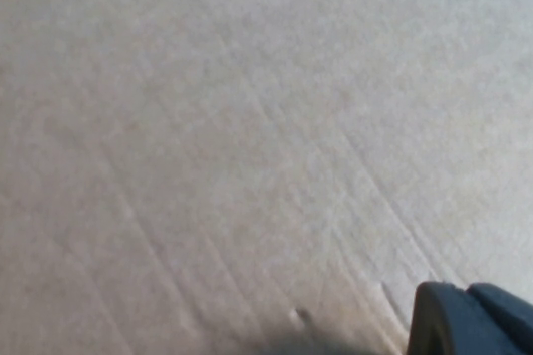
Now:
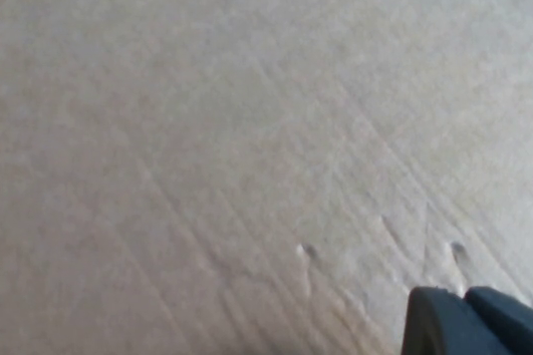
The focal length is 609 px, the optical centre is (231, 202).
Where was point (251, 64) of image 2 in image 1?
[251, 101]
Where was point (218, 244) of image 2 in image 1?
[203, 300]
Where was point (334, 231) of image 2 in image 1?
[332, 295]
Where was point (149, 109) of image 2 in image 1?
[136, 138]
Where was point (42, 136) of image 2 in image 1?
[11, 156]
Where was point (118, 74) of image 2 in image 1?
[105, 95]
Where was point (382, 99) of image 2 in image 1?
[386, 155]
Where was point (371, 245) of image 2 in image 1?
[371, 314]
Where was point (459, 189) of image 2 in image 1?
[462, 259]
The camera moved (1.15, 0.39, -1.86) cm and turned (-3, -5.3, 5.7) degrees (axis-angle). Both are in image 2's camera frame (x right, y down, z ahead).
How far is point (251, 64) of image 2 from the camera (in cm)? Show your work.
Same point in image 1: (251, 101)
Lens distortion: small
Corrected for the turn = (251, 101) rotated by (3, 5.3, -5.7) degrees = (296, 63)
Disparity in x = 296 − 251 = 45 px
Pixels from centre = 296 − 231 = 65 px
Depth = (focal length × move right − pixels from centre × move ahead) / disparity = (609 × 1.15 − 65 × (-1.86)) / 45 = (700.35 − (-120.9)) / 45 = 821.25 / 45 = 18.2 cm
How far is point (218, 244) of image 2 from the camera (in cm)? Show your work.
Same point in image 1: (203, 300)
Lens distortion: small
Corrected for the turn = (203, 300) rotated by (3, 5.3, -5.7) degrees = (268, 267)
Disparity in x = 268 − 218 = 50 px
Pixels from centre = 268 − 231 = 37 px
Depth = (focal length × move right − pixels from centre × move ahead) / disparity = (609 × 1.15 − 37 × (-1.86)) / 50 = (700.35 − (-68.82)) / 50 = 769.17 / 50 = 15.4 cm
